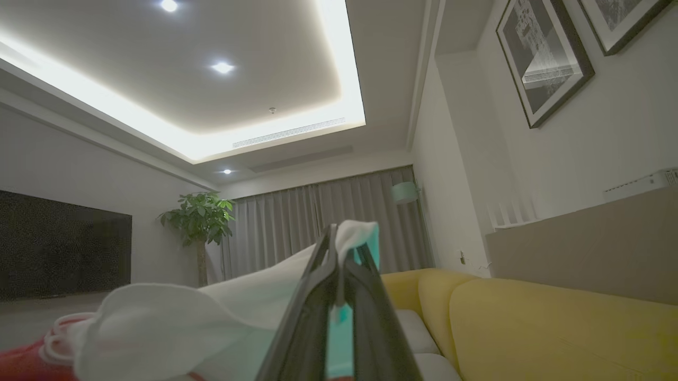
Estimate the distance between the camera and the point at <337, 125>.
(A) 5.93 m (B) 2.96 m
B
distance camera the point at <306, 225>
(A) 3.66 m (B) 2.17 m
A
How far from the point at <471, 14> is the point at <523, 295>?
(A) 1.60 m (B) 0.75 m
A
